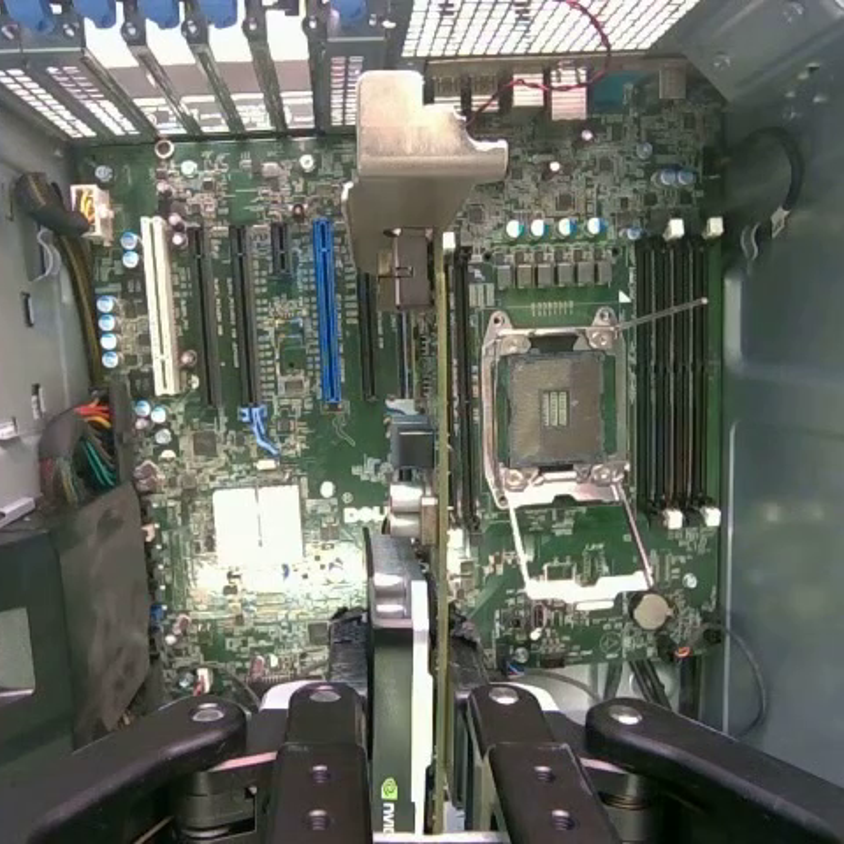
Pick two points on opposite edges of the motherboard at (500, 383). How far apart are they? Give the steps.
Physical size ≈ 30.5 cm
Endpoints: (135, 427), (720, 357)
Apparent size = √((720 - 135)² + (427 - 357)²) = 589 px
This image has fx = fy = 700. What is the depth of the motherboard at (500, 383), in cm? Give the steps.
Depth = focal length × physical size / apparent size = 700 × 30.5 / 589 = 36.2 cm
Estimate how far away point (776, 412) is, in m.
0.325
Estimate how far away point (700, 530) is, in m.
0.376
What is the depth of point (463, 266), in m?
0.348
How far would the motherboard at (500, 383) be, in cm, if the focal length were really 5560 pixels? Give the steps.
Depth = focal length × physical size / apparent size = 5560 × 30.5 / 589 = 287.9 cm
